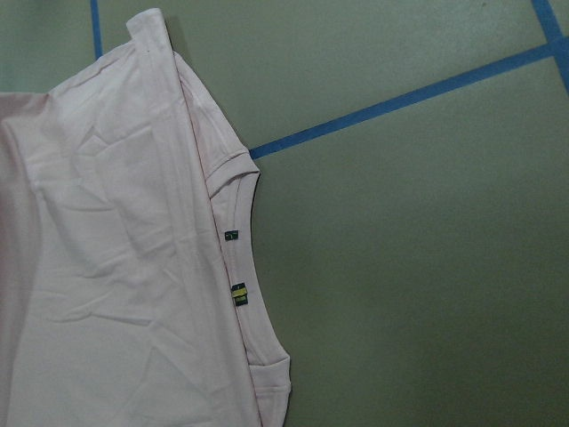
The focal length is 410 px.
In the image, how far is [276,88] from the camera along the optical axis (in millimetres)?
356

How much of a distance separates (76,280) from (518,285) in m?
0.381

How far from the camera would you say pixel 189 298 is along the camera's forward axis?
350mm

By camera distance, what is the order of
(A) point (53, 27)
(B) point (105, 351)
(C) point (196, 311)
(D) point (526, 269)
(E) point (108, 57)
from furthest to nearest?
1. (A) point (53, 27)
2. (E) point (108, 57)
3. (B) point (105, 351)
4. (C) point (196, 311)
5. (D) point (526, 269)

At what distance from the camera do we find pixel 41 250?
426mm

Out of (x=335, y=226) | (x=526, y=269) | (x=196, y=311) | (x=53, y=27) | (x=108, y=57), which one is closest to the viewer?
(x=526, y=269)

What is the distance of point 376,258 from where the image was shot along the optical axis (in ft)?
0.997

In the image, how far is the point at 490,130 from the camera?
0.289m

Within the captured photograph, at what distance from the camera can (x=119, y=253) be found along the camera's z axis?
1.272 ft

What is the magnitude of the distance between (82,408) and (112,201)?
19.3cm

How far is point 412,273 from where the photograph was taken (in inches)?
11.54

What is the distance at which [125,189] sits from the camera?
0.399m

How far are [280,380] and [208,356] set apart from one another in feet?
0.212

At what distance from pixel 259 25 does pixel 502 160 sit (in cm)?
23.8

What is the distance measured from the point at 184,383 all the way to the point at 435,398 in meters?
0.197

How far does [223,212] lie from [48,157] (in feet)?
0.760

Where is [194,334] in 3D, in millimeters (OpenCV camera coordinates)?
(-77, 103, 344)

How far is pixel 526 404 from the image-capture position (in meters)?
0.256

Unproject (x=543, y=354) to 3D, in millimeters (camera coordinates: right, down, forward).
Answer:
(162, 89, 257)

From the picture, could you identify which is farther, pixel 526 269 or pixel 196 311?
pixel 196 311

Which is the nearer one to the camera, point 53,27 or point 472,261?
point 472,261

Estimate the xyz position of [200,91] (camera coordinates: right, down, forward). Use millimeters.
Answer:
(-80, -113, 384)

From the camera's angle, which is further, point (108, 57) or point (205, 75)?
point (108, 57)
